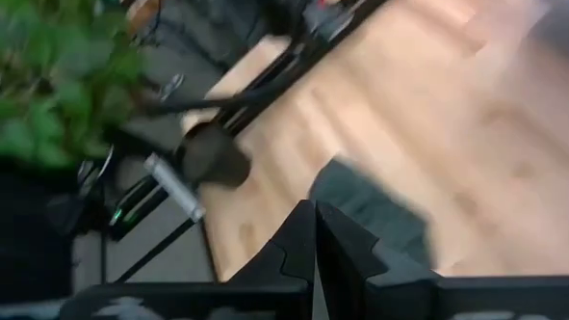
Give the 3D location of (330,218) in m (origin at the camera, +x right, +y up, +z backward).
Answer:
(0.013, -0.017, -0.090)

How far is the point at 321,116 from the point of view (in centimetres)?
54.1

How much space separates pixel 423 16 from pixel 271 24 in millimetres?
245

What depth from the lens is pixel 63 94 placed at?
28.0 centimetres

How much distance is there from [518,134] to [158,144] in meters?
0.572

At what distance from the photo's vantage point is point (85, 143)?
0.328 metres

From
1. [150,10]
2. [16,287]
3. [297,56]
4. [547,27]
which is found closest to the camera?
[547,27]

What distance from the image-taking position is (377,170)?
1.453ft

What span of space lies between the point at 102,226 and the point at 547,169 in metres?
0.804

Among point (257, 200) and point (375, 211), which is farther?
point (257, 200)

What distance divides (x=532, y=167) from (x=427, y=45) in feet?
0.763

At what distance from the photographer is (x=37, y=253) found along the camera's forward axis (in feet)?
7.646

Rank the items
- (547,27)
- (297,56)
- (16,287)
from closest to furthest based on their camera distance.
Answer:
1. (547,27)
2. (297,56)
3. (16,287)

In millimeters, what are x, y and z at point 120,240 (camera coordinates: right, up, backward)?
(-392, -193, -752)

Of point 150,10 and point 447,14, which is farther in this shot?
point 150,10

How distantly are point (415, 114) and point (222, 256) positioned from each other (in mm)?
390

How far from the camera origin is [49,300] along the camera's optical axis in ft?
7.198

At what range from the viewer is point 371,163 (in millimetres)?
453

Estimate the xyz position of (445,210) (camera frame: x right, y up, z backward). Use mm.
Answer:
(194, -61, -372)

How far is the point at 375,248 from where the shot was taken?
2.77 inches

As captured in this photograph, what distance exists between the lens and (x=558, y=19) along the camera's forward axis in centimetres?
37.9

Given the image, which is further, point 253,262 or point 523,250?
point 523,250

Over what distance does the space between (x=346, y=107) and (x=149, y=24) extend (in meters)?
1.244
